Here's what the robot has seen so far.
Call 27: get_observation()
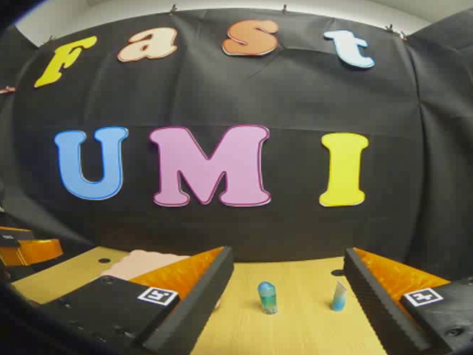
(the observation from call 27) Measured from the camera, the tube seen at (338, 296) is 43 centimeters away.
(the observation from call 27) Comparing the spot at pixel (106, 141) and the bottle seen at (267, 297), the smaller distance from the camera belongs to the bottle seen at (267, 297).
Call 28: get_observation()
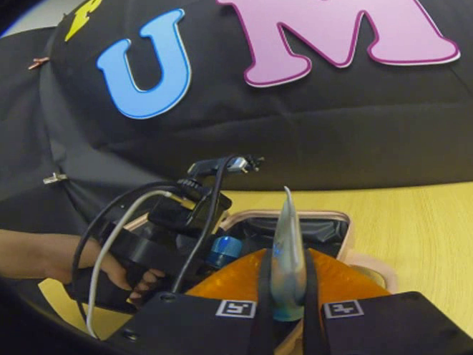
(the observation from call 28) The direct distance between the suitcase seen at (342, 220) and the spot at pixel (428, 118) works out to 25 centimeters.
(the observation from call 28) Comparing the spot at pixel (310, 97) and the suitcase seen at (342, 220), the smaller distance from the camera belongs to the suitcase seen at (342, 220).
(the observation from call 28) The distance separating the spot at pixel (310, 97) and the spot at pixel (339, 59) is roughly 9 centimeters.
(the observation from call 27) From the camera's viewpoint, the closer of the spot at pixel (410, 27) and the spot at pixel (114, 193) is the spot at pixel (114, 193).
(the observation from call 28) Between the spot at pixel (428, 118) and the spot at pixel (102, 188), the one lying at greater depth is the spot at pixel (102, 188).
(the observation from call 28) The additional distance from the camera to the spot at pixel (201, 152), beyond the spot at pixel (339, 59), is 26 centimeters.
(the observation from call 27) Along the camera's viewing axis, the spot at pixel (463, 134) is 49 centimeters out.
